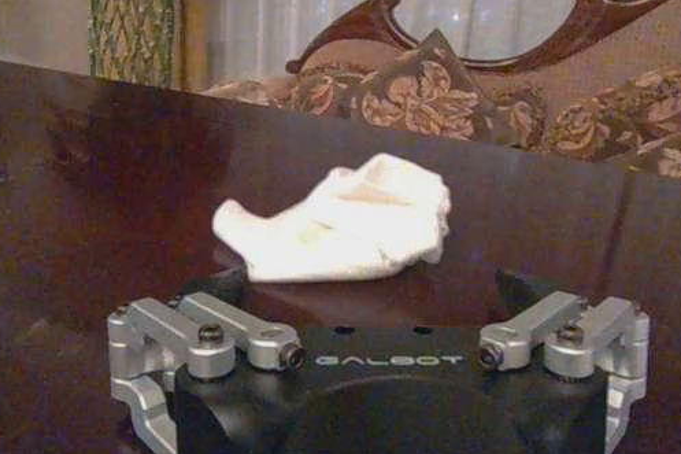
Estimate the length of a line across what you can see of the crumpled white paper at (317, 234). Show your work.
True size ≈ 9.8 cm
Edge pixels: (242, 257), (449, 195)
Size in the image = √((449 − 242)² + (257 − 195)²) = 216 px
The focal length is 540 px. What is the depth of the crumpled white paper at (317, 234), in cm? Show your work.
Depth = focal length × true size ÷ size in the image = 540 × 9.8 ÷ 216 = 24.5 cm
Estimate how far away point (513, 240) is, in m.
0.271
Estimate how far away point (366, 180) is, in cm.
24.1
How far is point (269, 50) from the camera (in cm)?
262.5
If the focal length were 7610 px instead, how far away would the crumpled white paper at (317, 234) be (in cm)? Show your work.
Depth = focal length × true size ÷ size in the image = 7610 × 9.8 ÷ 216 = 345.3 cm
